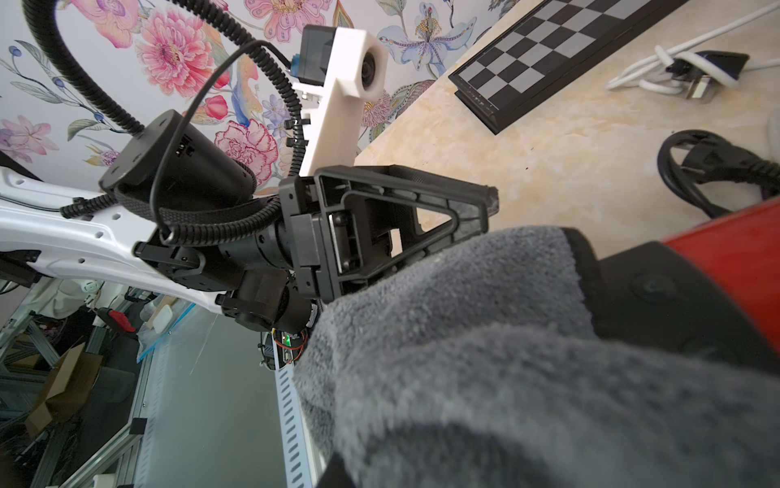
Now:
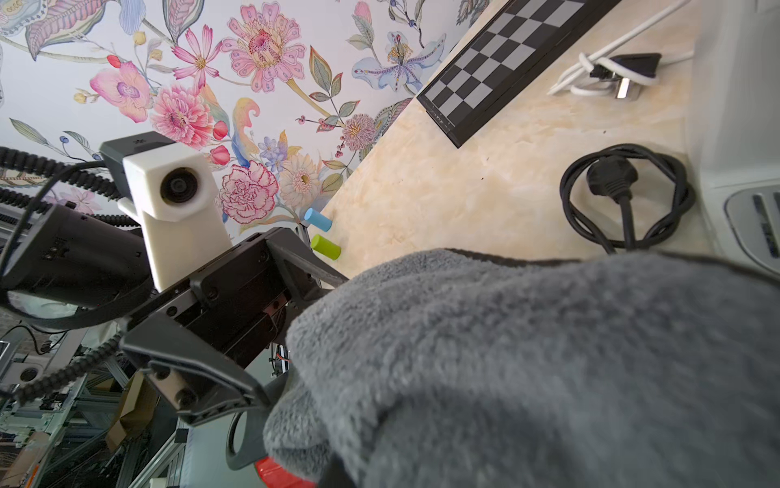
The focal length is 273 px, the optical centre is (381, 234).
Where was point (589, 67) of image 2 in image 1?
[667, 61]
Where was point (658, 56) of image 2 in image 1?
[746, 58]
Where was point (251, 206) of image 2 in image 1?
hidden
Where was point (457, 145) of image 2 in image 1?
[494, 132]
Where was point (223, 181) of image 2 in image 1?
[216, 138]
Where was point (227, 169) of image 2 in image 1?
[222, 124]
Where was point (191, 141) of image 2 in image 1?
[183, 83]
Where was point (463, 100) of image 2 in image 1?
[508, 84]
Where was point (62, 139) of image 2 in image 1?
[12, 50]
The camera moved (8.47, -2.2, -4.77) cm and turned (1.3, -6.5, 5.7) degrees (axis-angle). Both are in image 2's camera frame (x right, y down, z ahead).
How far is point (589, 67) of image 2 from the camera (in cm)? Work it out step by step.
Match in image 1: (667, 61)
Lens distortion: small, but non-square pixels can throw off triangulation
Estimated depth ≈ 30.9 cm
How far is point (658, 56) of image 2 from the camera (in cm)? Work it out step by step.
Match in image 1: (746, 58)
Lens distortion: small, but non-square pixels can throw off triangulation
Estimated depth ≈ 27.3 cm
